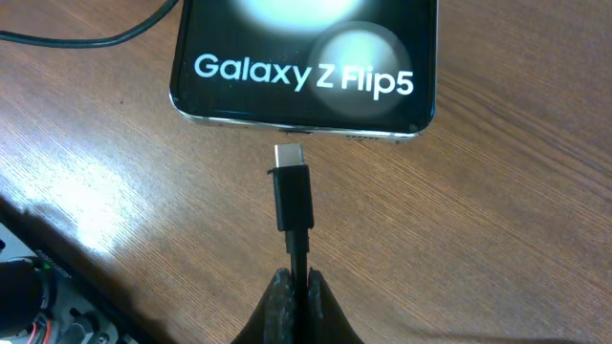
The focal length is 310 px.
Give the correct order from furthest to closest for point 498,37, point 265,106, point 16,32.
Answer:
point 16,32 > point 498,37 > point 265,106

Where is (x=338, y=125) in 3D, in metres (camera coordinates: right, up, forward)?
(0.009, 0.012, 0.083)

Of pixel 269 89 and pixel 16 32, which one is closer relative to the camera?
pixel 269 89

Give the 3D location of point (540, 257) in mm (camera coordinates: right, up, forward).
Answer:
(202, -74, 262)

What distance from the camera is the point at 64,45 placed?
14.43 inches

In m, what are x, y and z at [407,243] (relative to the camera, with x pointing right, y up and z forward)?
(0.093, -0.064, 0.276)

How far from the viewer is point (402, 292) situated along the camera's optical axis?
26.8cm

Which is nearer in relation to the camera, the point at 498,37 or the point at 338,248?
the point at 338,248

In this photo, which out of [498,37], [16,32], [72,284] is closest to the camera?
[72,284]

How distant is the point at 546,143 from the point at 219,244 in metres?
0.32

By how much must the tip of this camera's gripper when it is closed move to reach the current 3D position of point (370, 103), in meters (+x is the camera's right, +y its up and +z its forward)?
(0.018, 0.053, -0.012)

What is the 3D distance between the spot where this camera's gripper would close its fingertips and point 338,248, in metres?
0.19

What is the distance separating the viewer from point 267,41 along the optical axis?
0.277 feet

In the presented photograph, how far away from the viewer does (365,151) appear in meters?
0.30

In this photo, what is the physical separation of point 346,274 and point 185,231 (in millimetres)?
159

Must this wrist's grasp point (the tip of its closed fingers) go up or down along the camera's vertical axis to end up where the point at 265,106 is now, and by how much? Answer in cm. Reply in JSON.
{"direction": "up", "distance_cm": 5.2}

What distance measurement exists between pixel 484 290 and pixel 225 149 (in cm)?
26.9

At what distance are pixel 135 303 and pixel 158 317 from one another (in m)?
0.03

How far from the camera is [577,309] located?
0.25 metres

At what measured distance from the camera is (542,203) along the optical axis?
0.27m

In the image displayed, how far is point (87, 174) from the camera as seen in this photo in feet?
1.08

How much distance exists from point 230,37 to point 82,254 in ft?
1.07

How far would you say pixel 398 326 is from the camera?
263 millimetres

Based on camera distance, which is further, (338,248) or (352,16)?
(338,248)

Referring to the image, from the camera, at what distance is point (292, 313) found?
0.07 meters

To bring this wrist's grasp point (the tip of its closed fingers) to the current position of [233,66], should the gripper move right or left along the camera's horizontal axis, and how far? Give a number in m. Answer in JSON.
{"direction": "left", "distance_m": 0.019}

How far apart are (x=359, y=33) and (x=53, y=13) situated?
1.535 ft
